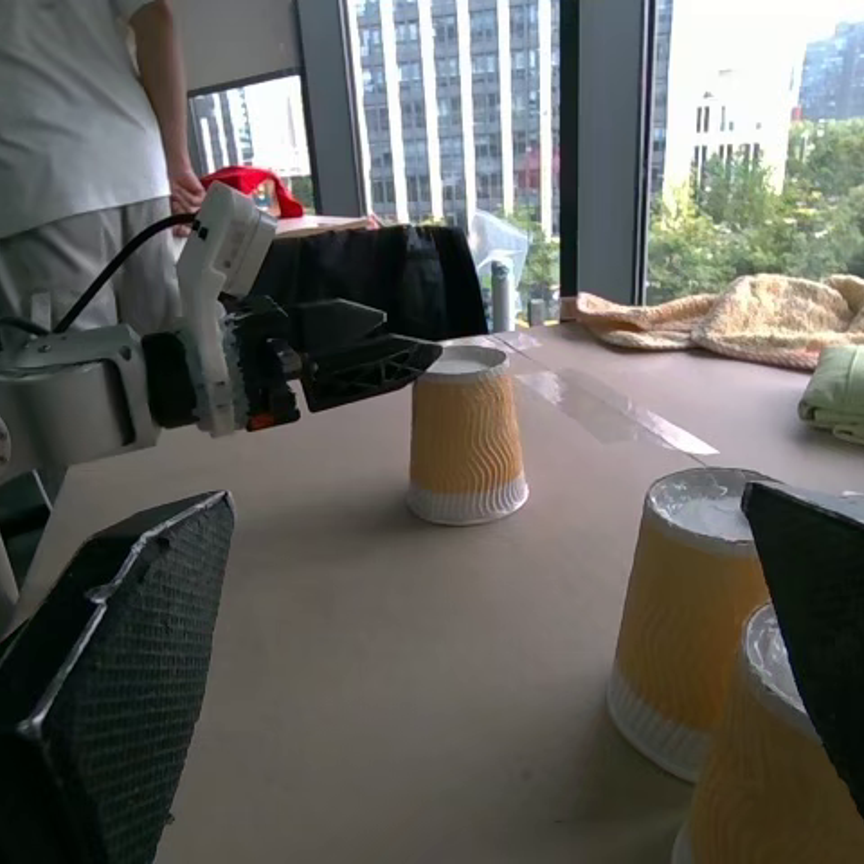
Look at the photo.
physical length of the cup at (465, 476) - 9.9 centimeters
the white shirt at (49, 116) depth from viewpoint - 112.5 centimeters
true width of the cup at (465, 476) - 5.8 centimeters
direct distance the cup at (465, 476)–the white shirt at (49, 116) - 109.1 centimeters
